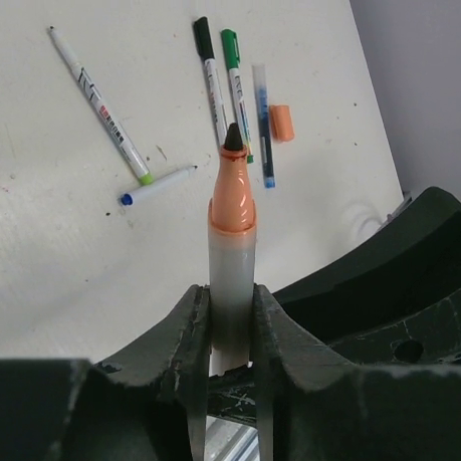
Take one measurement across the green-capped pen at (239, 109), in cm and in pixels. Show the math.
Physical span ≈ 13.9 cm
Endpoints: (228, 29), (247, 162)
Apparent span = √((247 − 228)² + (162 − 29)²) = 134 px
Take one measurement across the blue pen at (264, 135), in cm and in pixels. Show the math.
Physical span ≈ 14.3 cm
Endpoints: (258, 64), (269, 186)
Apparent span = √((269 − 258)² + (186 − 64)²) = 122 px
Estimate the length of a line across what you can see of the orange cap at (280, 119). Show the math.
Physical span ≈ 4.1 cm
Endpoints: (278, 105), (285, 141)
Apparent span = √((285 − 278)² + (141 − 105)²) = 37 px
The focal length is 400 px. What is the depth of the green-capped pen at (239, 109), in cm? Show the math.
Distance from the camera = focal length × physical span / apparent span = 400 × 13.9 / 134 = 41.5 cm
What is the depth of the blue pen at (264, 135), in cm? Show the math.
Distance from the camera = focal length × physical span / apparent span = 400 × 14.3 / 122 = 46.9 cm
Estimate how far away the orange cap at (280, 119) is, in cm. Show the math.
Distance from the camera = focal length × physical span / apparent span = 400 × 4.1 / 37 = 44.3 cm
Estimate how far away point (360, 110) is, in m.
0.63
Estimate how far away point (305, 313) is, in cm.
16.4
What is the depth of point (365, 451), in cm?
3.3
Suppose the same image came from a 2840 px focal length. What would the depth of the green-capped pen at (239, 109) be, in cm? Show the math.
Distance from the camera = focal length × physical span / apparent span = 2840 × 13.9 / 134 = 294.6 cm
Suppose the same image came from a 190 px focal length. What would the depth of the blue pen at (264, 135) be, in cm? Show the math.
Distance from the camera = focal length × physical span / apparent span = 190 × 14.3 / 122 = 22.3 cm
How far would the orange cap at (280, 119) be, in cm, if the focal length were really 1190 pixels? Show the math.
Distance from the camera = focal length × physical span / apparent span = 1190 × 4.1 / 37 = 131.9 cm
